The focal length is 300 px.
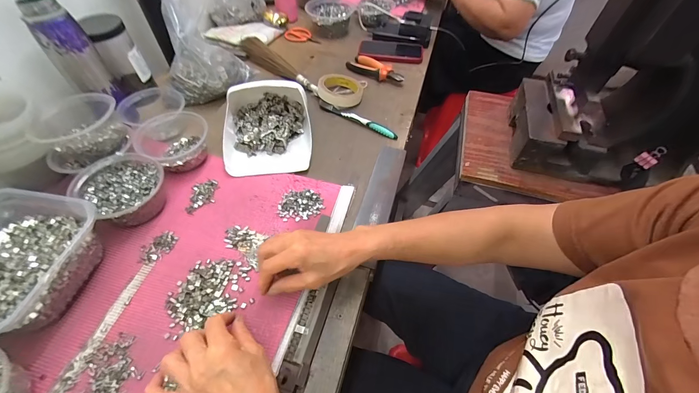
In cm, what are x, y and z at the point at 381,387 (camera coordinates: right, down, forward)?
(5.6, 32.7, 51.0)

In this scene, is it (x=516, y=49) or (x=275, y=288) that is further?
(x=516, y=49)

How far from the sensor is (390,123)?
0.62 metres

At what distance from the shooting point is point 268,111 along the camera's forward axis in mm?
564

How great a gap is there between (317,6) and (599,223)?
87.6 centimetres

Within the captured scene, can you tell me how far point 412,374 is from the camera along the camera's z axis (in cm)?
52.2

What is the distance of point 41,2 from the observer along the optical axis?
0.45 m

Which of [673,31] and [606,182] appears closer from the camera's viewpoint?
[673,31]

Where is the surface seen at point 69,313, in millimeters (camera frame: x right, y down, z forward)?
(-351, 147, 372)

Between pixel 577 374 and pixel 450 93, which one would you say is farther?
pixel 450 93

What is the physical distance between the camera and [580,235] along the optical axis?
0.988 ft

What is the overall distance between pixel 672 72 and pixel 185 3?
2.552ft

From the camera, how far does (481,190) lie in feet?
1.97

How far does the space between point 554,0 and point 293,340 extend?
1115 millimetres

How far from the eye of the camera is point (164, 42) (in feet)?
2.17

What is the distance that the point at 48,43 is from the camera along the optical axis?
0.46 metres

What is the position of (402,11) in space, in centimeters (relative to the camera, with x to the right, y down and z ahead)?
(16.4, -57.0, 91.6)

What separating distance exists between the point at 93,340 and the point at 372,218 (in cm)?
38.5

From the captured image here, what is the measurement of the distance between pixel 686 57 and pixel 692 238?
362 mm

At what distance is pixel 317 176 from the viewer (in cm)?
51.8

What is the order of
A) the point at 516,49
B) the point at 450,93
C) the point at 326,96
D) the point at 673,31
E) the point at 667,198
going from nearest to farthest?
1. the point at 667,198
2. the point at 673,31
3. the point at 326,96
4. the point at 516,49
5. the point at 450,93

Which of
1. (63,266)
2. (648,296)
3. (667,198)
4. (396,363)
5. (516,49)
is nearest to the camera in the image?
(648,296)

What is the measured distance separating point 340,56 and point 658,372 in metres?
0.79
